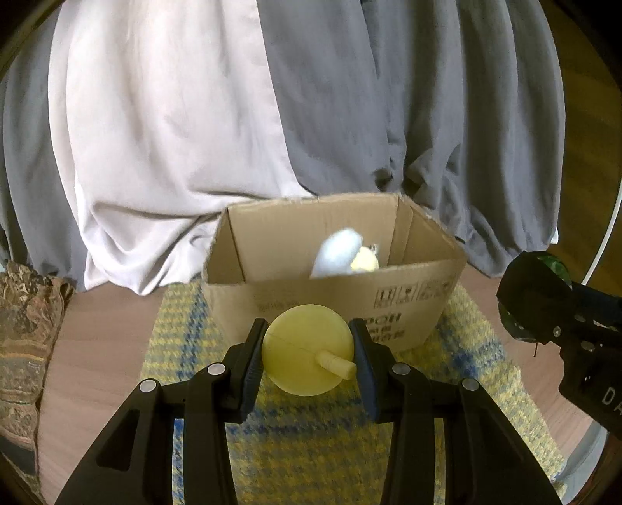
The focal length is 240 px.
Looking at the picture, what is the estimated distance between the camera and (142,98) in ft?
0.79

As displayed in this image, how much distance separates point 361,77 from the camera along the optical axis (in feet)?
0.92

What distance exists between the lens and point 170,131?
0.30m

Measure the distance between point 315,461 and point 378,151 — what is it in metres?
0.46

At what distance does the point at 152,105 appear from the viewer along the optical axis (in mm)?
260

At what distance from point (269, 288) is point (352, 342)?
0.09 metres

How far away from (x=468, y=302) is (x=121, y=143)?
59.2 centimetres

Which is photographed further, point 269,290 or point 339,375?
point 269,290

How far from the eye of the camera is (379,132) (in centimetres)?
34.9

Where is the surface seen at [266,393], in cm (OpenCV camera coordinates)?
(-4.7, 15.0, 24.4)

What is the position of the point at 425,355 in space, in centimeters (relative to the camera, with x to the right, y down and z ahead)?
(15.5, 12.0, 26.9)

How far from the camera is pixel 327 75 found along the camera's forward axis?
11.42 inches

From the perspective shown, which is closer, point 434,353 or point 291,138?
point 434,353

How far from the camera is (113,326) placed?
31.8 centimetres

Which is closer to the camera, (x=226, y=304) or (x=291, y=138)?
(x=226, y=304)

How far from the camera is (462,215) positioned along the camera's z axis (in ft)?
1.39

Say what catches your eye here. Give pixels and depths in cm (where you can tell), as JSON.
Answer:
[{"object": "short stub", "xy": [337, 365], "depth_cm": 8.4}, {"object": "patterned fabric", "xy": [27, 330]}, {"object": "open cardboard box", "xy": [412, 311], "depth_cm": 21.5}]

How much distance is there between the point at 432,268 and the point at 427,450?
0.17 m
